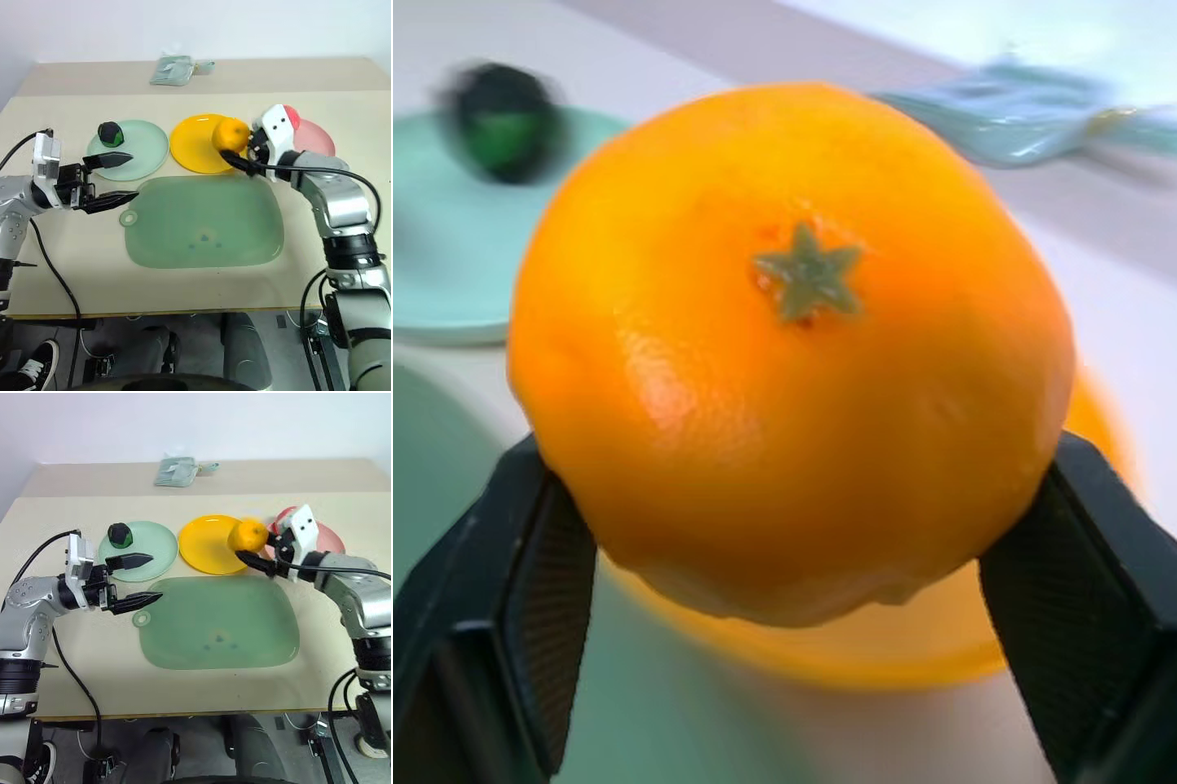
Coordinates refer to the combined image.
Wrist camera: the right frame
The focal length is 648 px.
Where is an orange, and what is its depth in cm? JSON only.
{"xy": [790, 351], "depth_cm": 6.1}
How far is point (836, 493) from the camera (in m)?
0.062
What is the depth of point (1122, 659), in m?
0.060
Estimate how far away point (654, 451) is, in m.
0.063
